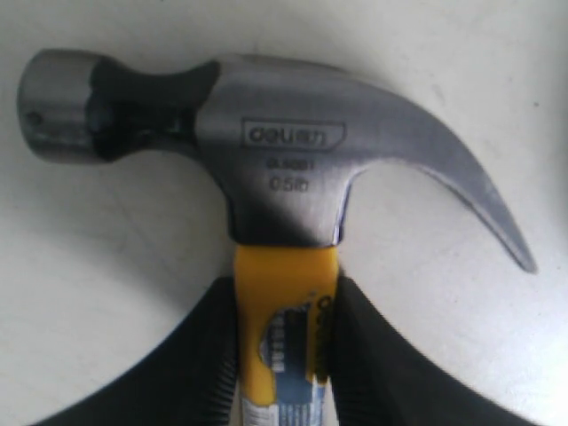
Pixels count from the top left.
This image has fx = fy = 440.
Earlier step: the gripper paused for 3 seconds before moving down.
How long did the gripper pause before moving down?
It paused for 3 seconds.
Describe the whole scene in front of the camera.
A claw hammer with a dark metal head and a yellow and black handle lies on a pale, slightly speckled surface. Two dark gripper fingers reach in from the bottom edge, on either side of the handle. A dark shape is partly visible at the right edge.
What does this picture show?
It shows a close-up of a claw hammer on a pale surface, with dark gripper fingers on either side of its handle.
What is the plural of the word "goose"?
The plural of "goose" is "geese".
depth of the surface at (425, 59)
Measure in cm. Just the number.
9.8
